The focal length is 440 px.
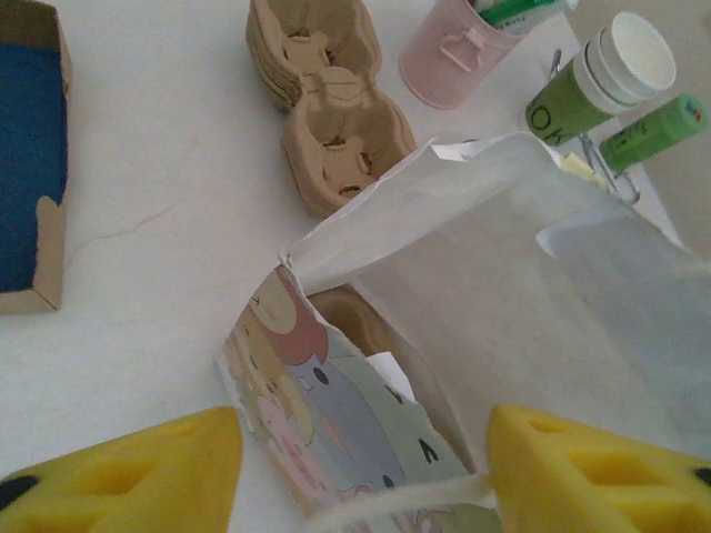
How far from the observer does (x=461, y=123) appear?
50.5 centimetres

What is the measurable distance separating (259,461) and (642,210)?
58.5 cm

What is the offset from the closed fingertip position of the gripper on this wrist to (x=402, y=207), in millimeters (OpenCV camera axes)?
(14, -55, 57)

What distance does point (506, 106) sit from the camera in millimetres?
545

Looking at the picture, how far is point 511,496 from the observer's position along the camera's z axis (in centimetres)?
8.1

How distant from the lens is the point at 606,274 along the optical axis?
17.5 centimetres

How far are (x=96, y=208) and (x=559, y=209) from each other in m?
0.32

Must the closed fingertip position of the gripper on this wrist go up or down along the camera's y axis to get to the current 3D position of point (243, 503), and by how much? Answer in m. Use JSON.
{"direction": "down", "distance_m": 0.135}

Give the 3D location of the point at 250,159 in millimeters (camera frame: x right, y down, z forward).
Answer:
(-94, -95, 389)

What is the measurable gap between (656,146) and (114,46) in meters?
0.60

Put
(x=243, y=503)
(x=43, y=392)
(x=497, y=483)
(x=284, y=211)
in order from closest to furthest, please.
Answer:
(x=497, y=483)
(x=43, y=392)
(x=243, y=503)
(x=284, y=211)

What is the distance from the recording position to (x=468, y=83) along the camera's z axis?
461mm

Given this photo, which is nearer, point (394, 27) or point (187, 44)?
point (187, 44)

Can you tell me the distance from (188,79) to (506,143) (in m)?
0.34

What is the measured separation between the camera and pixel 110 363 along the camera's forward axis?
11.92 inches

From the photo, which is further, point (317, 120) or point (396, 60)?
point (396, 60)

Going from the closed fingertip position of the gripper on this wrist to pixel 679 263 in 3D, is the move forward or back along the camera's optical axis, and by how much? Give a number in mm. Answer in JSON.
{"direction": "forward", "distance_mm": 58}

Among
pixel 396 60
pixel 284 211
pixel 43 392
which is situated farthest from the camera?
pixel 396 60

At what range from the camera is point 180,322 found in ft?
1.08

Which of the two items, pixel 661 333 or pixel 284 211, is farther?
pixel 284 211

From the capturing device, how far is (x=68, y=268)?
309mm

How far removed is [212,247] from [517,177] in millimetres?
264

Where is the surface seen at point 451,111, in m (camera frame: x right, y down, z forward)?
(0.111, -0.179, 0.505)

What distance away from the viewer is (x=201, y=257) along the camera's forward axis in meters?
0.35

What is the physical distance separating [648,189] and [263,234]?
55.7 cm

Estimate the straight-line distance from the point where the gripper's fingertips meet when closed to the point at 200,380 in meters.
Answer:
0.26

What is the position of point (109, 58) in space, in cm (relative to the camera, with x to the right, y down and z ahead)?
(-20.8, -17.5, 36.5)
